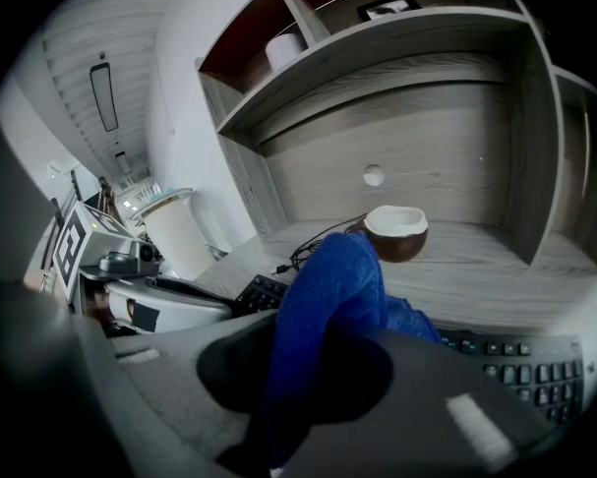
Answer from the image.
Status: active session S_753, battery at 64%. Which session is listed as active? The active session is S_753.
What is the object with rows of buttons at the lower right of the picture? It is a black keyboard.
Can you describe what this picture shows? A wide-angle view of a wood-grain desk with shelves above it, showing a blue cloth in front of the camera, a brown and white bowl-like object, a black keyboard and some cables, with a white room stretching away on the left.
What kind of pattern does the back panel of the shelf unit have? It has a greyish wood-grain pattern.
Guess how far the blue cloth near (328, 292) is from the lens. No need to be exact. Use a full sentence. The distance between the lens and the blue cloth near (328, 292) is 76 mm.
